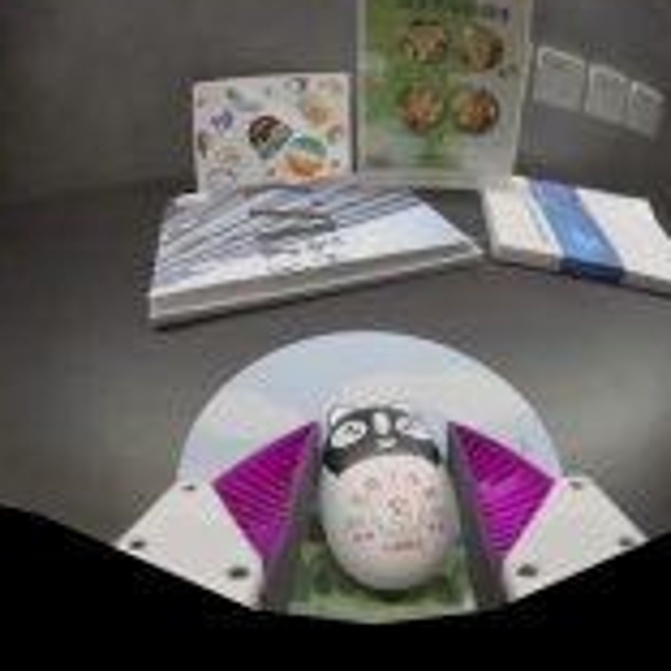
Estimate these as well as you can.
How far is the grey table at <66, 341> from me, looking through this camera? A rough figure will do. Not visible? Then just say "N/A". It's roughly 26 cm from the lens.
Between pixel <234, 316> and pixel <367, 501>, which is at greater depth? That's pixel <234, 316>.
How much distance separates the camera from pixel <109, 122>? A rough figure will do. Around 43 cm.
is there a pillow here no
